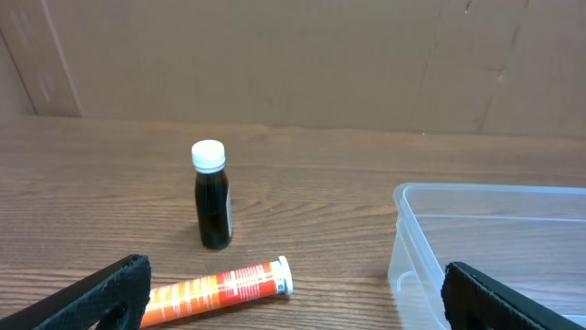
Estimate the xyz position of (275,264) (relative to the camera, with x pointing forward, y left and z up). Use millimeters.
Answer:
(273, 16, -88)

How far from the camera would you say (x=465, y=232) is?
0.950 ft

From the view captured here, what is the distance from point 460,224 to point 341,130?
0.359m

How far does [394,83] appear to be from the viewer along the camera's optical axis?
574 millimetres

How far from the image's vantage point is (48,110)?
61.6 centimetres

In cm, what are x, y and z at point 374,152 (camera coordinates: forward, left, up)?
(53.7, -14.3, 2.2)

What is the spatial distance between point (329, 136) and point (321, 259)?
308mm

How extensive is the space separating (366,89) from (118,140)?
458 millimetres

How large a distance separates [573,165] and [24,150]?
3.027ft

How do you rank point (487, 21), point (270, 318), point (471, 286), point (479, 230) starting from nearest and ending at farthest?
point (471, 286), point (270, 318), point (479, 230), point (487, 21)

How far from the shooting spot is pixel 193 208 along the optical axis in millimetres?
386

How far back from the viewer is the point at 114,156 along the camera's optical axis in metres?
0.490

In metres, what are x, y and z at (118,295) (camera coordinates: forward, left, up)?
(0.079, 0.045, -0.034)

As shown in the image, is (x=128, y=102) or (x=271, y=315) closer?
(x=271, y=315)

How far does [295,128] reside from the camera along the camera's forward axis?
0.614 metres

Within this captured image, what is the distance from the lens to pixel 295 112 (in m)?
0.606

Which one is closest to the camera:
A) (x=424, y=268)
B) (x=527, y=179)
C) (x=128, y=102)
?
(x=424, y=268)

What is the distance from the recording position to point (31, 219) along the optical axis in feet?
1.167

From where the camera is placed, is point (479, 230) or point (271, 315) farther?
point (479, 230)

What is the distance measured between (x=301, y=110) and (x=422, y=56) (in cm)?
24.2

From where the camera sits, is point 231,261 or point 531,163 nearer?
point 231,261

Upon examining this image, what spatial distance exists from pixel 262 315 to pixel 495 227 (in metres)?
0.232

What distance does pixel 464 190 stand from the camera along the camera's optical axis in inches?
10.15
